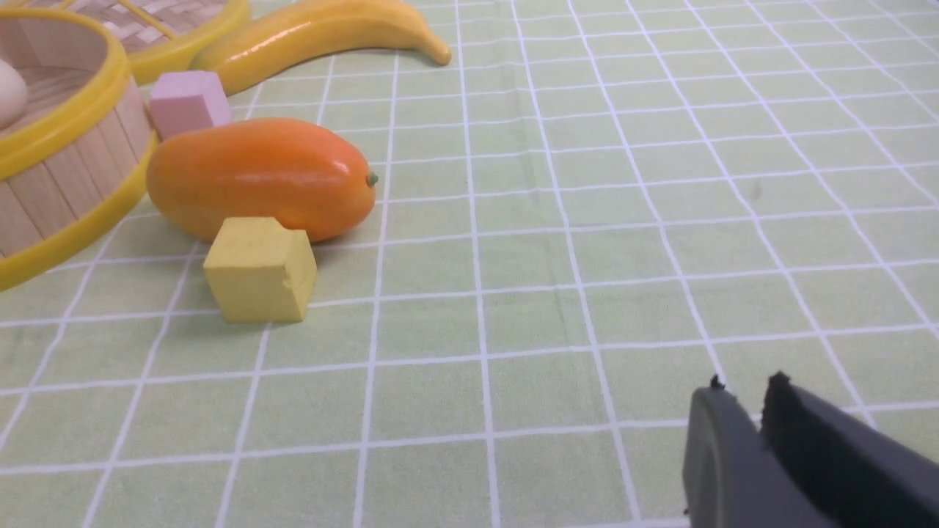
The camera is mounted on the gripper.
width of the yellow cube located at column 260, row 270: 5.3 cm
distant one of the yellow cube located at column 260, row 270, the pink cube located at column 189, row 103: the pink cube
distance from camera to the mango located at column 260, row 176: 31.7 cm
